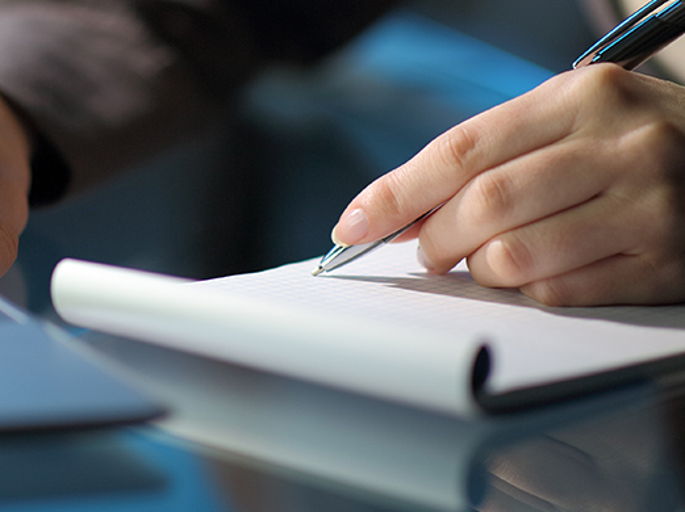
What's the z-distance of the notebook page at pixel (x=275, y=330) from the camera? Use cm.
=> About 65.4 centimeters
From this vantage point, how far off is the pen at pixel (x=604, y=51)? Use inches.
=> About 29.9 inches
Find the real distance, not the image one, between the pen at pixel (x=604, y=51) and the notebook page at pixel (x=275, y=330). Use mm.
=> About 168 millimeters
